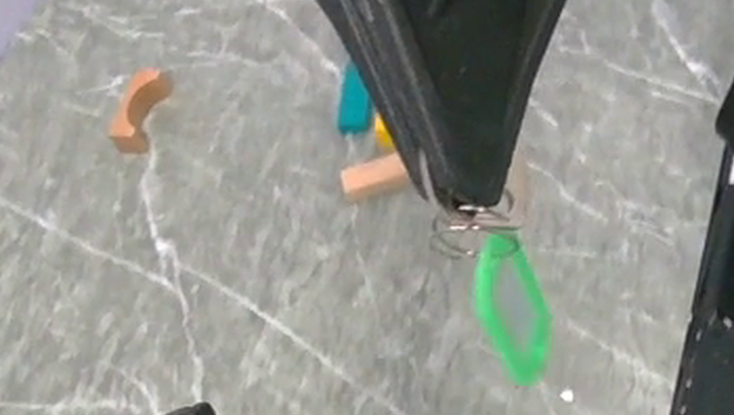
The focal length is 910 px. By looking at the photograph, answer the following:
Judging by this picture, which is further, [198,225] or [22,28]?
[22,28]

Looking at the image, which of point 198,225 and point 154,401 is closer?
point 154,401

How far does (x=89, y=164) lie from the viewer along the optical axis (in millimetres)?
862

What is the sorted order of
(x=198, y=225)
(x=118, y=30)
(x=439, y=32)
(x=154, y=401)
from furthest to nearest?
1. (x=118, y=30)
2. (x=198, y=225)
3. (x=154, y=401)
4. (x=439, y=32)

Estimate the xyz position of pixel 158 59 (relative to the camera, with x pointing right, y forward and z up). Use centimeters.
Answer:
(-19.1, 91.9, 13.6)

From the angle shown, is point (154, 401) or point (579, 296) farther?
point (154, 401)

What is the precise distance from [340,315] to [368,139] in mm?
170

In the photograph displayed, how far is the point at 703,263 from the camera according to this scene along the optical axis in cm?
65.1

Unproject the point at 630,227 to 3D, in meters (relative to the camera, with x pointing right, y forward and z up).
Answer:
(0.204, 0.684, -0.015)

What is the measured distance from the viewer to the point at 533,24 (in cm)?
18.3

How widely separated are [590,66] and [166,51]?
1.327 ft

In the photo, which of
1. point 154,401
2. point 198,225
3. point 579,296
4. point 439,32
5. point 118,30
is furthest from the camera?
point 118,30

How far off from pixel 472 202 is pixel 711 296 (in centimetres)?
51.7

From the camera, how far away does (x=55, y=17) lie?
3.254 feet

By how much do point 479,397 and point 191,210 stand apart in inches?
12.16

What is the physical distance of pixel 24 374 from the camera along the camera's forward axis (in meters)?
0.750

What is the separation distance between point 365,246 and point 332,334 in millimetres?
81

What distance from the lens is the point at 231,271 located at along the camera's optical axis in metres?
0.756

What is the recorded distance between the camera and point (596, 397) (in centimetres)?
61.3

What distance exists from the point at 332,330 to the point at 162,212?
0.201m

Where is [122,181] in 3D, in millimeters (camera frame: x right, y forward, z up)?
(-209, 841, 20)

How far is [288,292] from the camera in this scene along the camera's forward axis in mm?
730

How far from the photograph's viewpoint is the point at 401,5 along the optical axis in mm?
172
